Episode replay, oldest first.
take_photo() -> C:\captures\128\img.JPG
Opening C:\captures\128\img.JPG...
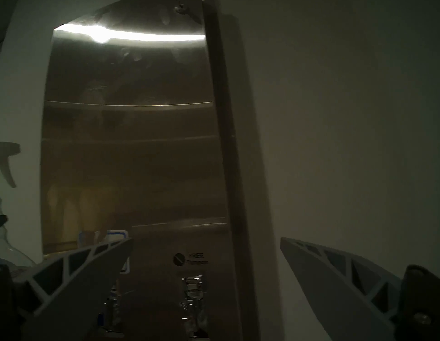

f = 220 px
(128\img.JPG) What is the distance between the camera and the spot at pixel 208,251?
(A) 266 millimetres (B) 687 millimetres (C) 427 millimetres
A
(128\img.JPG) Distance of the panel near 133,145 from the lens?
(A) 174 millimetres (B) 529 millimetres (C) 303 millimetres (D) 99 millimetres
C
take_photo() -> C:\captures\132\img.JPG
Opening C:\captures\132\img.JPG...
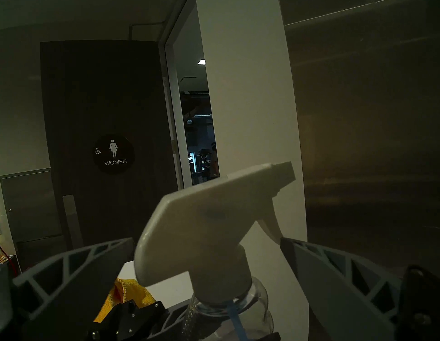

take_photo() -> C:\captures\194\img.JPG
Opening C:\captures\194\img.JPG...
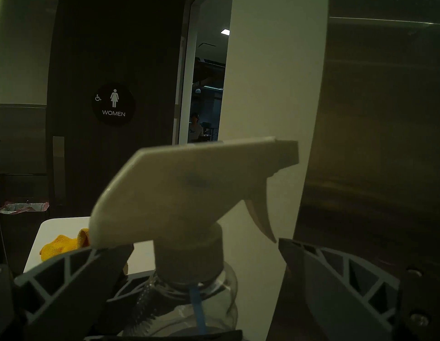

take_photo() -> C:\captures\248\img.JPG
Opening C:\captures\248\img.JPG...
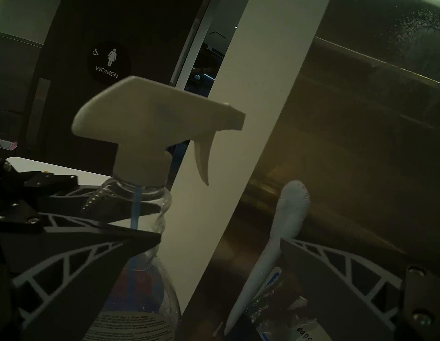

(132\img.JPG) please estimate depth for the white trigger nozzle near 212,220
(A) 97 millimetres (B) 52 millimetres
A
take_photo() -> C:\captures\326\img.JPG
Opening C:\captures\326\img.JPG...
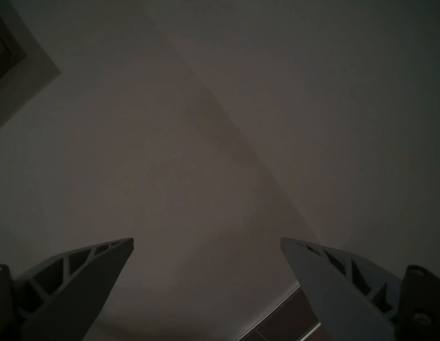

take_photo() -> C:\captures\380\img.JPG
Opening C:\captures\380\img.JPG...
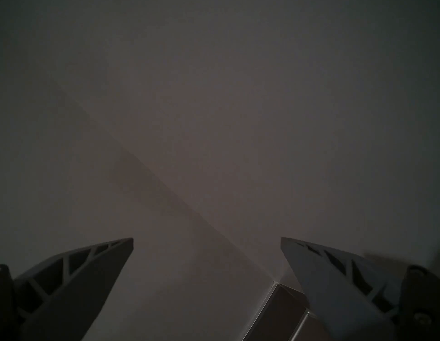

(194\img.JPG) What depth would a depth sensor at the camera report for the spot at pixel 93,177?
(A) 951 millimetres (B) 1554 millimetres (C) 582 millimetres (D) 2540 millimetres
B
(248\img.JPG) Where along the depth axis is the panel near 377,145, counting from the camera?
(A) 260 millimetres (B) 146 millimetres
B
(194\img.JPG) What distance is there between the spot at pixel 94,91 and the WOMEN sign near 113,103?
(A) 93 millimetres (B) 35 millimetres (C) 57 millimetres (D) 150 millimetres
D
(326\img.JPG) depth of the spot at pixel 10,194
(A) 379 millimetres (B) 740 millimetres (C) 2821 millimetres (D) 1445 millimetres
A
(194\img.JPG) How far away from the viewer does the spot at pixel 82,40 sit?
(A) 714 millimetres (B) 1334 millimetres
B
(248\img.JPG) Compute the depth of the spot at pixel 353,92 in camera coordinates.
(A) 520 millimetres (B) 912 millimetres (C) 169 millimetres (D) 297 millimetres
C
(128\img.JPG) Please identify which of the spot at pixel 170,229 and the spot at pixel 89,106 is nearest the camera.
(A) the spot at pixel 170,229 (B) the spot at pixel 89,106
A
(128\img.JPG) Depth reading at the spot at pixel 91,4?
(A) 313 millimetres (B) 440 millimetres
B
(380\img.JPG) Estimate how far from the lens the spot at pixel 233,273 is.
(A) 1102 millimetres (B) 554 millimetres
B
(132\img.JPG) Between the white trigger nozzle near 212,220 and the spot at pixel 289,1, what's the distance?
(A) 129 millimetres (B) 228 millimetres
B
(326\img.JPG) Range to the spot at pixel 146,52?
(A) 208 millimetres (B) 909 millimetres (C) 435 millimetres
C
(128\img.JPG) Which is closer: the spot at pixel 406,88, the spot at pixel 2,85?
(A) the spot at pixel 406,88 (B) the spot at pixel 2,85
A
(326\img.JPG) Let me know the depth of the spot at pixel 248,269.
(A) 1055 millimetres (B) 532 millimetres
B
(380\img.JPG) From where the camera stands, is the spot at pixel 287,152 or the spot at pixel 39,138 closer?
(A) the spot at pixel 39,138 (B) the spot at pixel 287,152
B
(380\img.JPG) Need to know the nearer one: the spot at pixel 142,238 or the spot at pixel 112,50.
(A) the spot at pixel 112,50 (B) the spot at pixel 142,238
A
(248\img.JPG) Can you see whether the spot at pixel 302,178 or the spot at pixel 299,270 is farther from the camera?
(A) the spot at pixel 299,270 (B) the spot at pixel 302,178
B
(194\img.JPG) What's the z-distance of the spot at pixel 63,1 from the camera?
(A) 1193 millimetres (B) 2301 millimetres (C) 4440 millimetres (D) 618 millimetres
A
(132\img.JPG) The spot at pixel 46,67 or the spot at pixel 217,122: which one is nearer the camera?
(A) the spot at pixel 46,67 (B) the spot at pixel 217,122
B
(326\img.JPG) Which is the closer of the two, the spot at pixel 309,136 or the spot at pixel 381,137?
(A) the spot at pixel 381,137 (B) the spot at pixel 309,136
A
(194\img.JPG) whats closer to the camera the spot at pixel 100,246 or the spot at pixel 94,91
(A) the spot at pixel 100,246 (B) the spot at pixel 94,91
A
